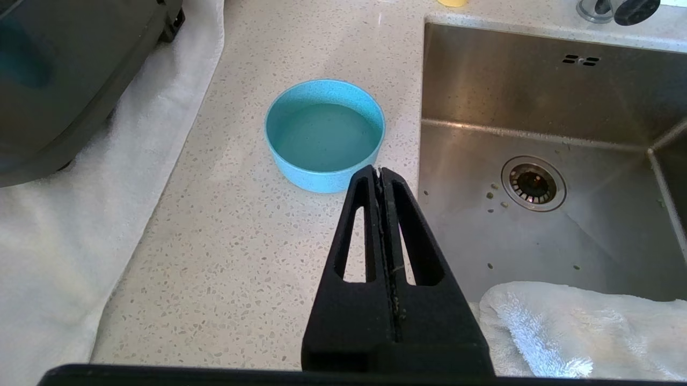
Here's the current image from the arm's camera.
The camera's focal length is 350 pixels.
- What depth does the camera see the spot at 658,225 at?
- 20.3 inches
- the spot at 568,92 vs the spot at 341,158, which is further away
- The spot at 568,92
- Tell me whether the spot at 209,75 is closer to the camera than the spot at 557,75. Write 1 for yes and 0 for no.
- 1
- Out of the spot at 549,355 and the spot at 22,327, which is closer in?
- The spot at 549,355
- So how far is the spot at 341,158 from the spot at 658,225?
- 19.8 inches
- Estimate the distance that separates the spot at 22,327 and the spot at 568,92.
- 27.2 inches
